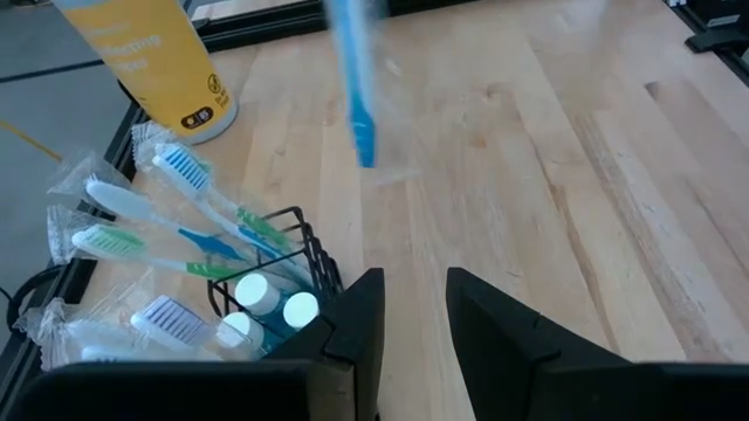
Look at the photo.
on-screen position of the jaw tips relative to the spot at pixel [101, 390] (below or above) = above
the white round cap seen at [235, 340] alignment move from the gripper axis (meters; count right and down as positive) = [-0.085, 0.076]
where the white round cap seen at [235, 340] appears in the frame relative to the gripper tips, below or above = below
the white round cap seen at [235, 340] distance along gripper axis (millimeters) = 68
